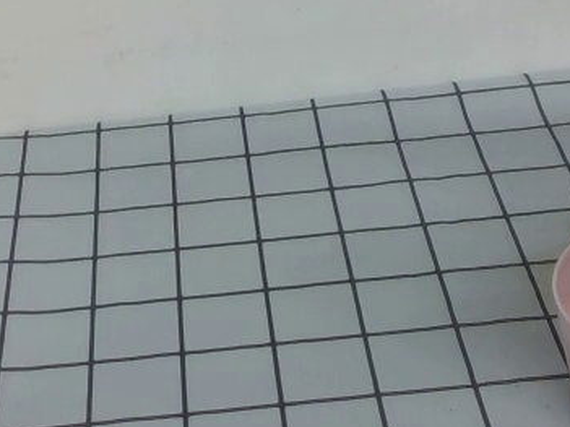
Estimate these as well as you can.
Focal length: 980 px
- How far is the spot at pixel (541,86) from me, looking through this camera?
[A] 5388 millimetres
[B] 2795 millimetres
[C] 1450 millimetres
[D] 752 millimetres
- D
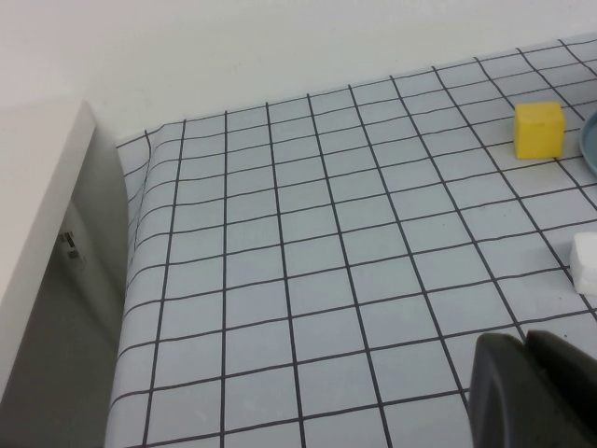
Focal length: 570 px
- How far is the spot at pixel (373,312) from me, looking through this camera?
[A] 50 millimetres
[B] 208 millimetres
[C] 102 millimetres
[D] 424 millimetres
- D
